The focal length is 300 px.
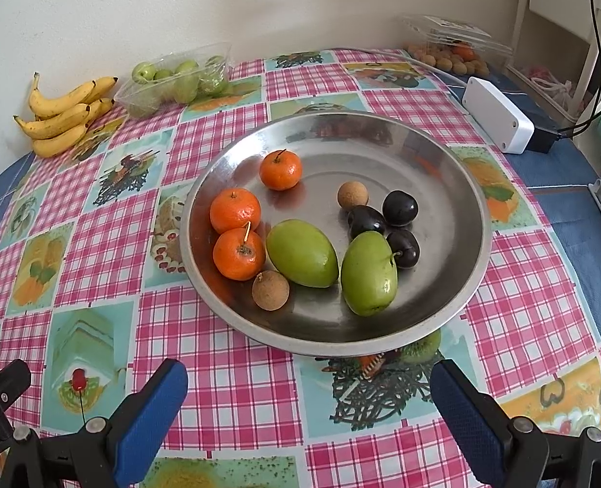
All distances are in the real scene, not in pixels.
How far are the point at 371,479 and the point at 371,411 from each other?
0.044 metres

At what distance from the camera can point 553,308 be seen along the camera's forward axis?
0.172 m

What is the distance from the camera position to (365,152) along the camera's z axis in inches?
11.03

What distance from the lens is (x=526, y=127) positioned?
9.55 inches

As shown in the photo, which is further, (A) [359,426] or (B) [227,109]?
(B) [227,109]

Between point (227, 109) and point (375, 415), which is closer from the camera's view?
point (375, 415)

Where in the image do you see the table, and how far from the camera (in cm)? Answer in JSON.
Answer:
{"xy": [260, 406], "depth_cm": 16.5}

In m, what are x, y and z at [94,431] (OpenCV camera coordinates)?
(-0.057, 0.048, 0.054)

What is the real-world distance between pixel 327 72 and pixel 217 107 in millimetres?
177

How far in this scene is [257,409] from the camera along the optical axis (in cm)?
16.4

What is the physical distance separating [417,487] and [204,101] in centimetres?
49.6

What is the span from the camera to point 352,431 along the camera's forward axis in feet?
0.490

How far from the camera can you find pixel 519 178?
0.834ft

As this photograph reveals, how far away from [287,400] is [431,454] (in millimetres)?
97

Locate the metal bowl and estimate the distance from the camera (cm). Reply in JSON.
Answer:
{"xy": [464, 187], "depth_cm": 21.5}

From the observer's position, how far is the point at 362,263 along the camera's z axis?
0.179m

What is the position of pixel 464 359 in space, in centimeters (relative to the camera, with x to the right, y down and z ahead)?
(10.9, 7.4, 16.5)

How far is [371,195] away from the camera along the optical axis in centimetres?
25.2

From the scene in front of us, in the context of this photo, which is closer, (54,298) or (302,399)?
(302,399)

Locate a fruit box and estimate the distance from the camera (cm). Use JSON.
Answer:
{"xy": [177, 78], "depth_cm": 35.5}
